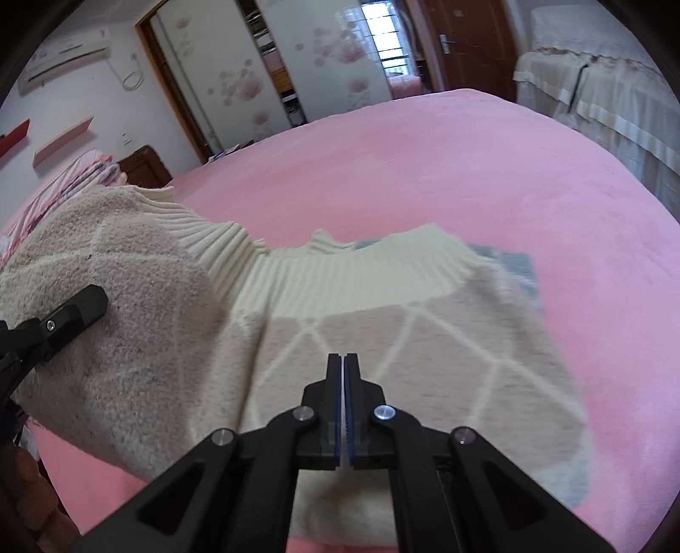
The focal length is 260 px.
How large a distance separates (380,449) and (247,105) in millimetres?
2297

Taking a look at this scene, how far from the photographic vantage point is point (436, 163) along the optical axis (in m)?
0.37

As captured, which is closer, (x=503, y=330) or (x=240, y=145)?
(x=503, y=330)

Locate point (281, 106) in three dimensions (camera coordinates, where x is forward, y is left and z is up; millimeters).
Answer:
(1599, 466, 1439)

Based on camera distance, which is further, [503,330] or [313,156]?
[313,156]

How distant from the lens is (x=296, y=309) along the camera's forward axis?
22.7 centimetres

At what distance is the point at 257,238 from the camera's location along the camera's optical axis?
1.256ft

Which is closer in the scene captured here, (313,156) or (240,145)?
(313,156)

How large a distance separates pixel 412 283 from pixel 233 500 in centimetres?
19.3

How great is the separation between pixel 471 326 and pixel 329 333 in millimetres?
105

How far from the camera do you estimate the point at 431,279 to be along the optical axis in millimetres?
203

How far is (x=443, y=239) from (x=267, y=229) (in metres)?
0.27

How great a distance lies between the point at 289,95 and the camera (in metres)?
1.56

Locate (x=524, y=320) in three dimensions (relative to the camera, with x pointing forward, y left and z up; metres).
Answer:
(0.147, -0.127, -0.019)

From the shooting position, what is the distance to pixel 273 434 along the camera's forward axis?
0.07 m

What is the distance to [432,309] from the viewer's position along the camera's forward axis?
0.599 ft

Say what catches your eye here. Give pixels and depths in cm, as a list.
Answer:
- small knitted sweater (383, 340): 17.9 cm
- pink bed (446, 162): 36.8 cm

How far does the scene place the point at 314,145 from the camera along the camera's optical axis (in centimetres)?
72.3
